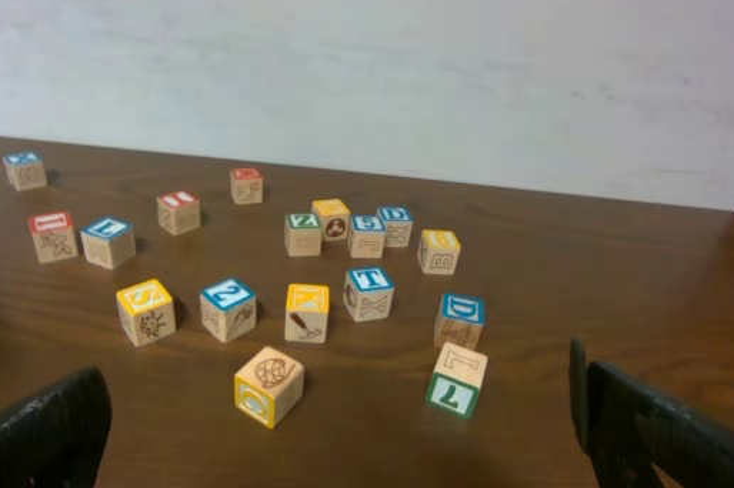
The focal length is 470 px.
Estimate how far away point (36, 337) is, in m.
0.319
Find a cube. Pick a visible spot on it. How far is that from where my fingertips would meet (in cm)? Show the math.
Where the fingertips would meet: pixel (336, 410), depth ≈ 9.5 cm
Cube: pixel (270, 377), depth ≈ 27.1 cm
Forward = object depth - fingertip depth = 27.1 - 9.5 = 17.6 cm
Right of the fingertips ≈ -3.9 cm
Down from the fingertips ≈ 4.5 cm
Total distance = √(forward² + right² + down²) = √(17.6² + (-3.9)² + 4.5²) = 18.6 cm
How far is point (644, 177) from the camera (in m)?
0.615
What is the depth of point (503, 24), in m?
0.523
